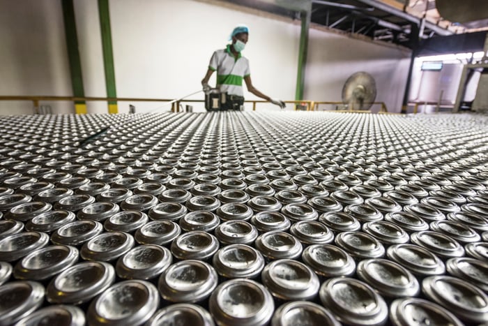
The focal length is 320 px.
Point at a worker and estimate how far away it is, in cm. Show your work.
Position in the image: (233, 72)
Edges: (233, 28), (240, 109)
Span in pixels = sqrt((240 - 233)**2 + (109 - 28)**2) = 81 px
Physical span ~ 96.0 cm
Distance = focal length * physical span / span in pixels = 320 * 96.0 / 81 = 379.3 cm
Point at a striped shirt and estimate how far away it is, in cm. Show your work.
Position in the image: (229, 70)
Edges: (221, 49), (240, 95)
Span in pixels = sqrt((240 - 221)**2 + (95 - 49)**2) = 50 px
Physical span ~ 60.0 cm
Distance = focal length * physical span / span in pixels = 320 * 60.0 / 50 = 384.0 cm
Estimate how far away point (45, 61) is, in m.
4.924
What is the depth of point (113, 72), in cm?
541.0
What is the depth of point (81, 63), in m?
5.169
